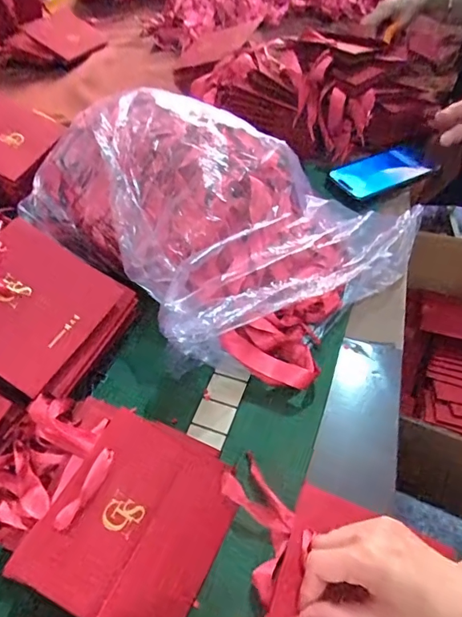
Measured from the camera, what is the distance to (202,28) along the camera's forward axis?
39.60 inches

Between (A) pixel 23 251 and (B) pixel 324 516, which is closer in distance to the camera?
(B) pixel 324 516

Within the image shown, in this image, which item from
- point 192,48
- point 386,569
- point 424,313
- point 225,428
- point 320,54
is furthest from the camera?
point 192,48

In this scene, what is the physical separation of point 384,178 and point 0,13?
967 millimetres

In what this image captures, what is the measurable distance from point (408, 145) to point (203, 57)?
42.8cm

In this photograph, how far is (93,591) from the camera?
0.320m

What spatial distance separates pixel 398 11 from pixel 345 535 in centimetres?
92.1

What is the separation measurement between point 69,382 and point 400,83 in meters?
0.614

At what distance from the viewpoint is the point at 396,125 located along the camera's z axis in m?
0.668

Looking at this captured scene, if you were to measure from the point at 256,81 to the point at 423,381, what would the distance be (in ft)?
1.716

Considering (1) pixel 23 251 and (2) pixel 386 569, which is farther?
(1) pixel 23 251

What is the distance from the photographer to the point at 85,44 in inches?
40.90

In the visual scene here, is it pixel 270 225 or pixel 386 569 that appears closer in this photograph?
pixel 386 569

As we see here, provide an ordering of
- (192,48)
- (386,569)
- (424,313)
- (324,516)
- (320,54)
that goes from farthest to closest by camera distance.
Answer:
(192,48)
(424,313)
(320,54)
(324,516)
(386,569)

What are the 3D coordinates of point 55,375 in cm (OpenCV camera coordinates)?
(-17.1, 6.6, 42.8)

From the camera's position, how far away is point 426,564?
307 mm

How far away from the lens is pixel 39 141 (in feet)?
2.247

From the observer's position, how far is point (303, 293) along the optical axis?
45.0 cm

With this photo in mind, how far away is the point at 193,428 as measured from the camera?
0.449 meters

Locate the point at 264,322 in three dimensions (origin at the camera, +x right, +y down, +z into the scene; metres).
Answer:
(0.035, 0.014, 0.457)

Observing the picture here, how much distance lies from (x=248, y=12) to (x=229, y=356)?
939 millimetres

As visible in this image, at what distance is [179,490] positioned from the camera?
377mm

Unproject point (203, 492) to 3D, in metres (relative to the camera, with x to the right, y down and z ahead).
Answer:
(-0.024, 0.161, 0.384)
